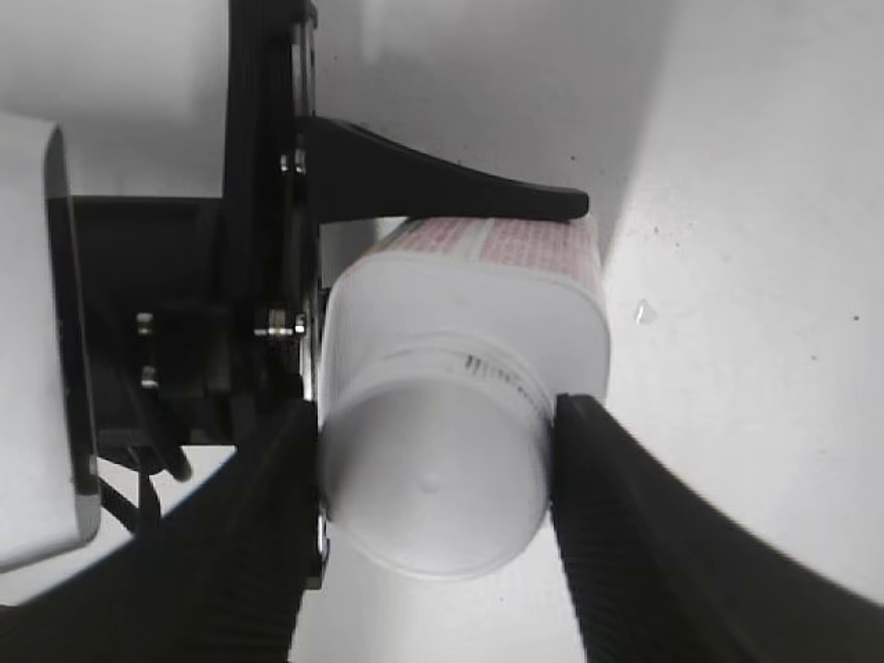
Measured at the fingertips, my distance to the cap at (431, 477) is 1.5 cm.
